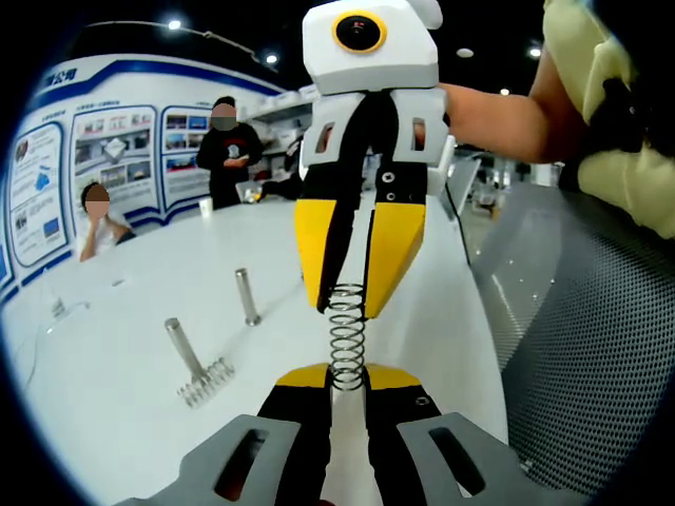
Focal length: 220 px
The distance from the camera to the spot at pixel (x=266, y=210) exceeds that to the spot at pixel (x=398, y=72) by thirty-two inches.
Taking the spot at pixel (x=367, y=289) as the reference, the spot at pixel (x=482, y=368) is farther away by two inches.
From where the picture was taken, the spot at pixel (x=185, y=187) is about seventy-two inches away.
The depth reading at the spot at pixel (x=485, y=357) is six inches.
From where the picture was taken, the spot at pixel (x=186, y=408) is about four inches away.
